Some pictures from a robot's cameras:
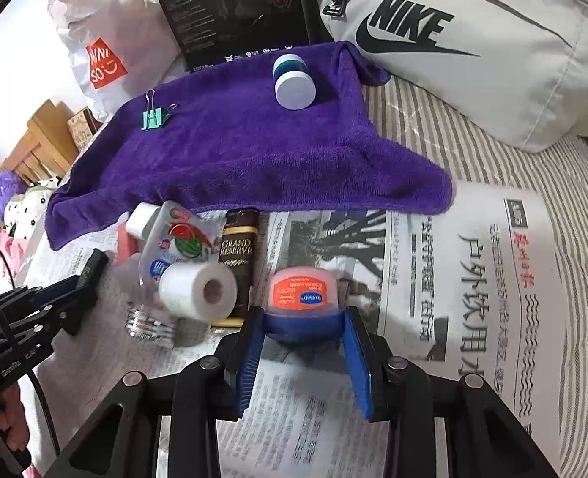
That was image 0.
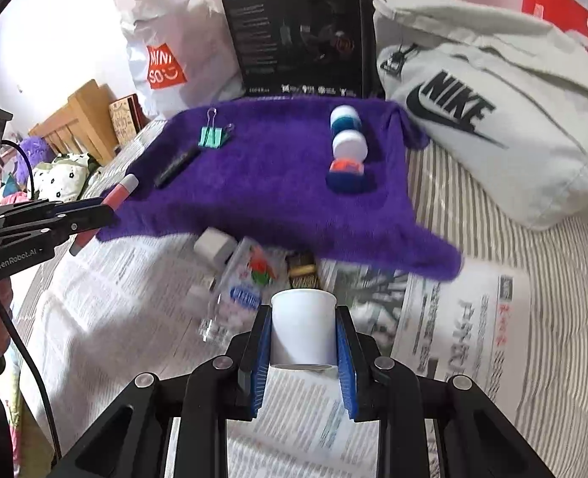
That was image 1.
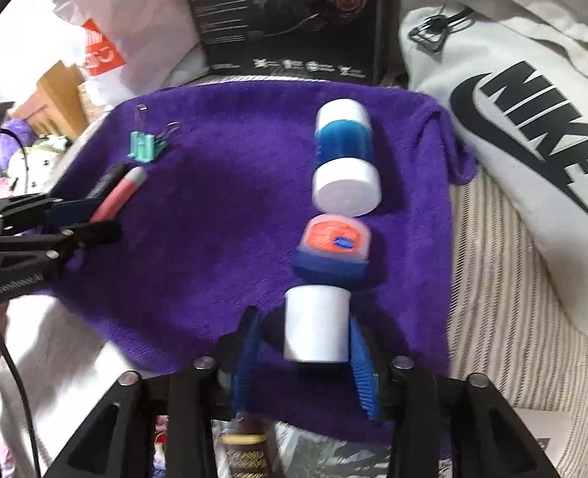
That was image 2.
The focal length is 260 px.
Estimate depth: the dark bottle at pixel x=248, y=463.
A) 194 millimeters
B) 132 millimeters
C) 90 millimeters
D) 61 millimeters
C
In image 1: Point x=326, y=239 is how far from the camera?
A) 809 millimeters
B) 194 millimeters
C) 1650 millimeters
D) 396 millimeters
B
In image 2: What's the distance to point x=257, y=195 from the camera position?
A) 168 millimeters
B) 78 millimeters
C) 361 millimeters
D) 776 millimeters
A
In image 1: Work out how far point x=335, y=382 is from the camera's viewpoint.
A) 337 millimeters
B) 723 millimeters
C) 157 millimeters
C
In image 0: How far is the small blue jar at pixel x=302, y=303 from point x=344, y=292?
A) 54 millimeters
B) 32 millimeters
B
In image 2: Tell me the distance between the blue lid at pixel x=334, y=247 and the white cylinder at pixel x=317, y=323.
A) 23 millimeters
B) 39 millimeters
B
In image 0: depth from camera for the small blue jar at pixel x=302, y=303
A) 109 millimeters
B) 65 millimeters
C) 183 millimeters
A
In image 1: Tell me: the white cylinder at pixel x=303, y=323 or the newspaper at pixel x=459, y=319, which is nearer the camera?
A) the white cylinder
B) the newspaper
A
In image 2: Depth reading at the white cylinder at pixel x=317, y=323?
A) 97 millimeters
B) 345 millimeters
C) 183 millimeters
A
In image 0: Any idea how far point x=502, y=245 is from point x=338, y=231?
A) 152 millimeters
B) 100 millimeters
B
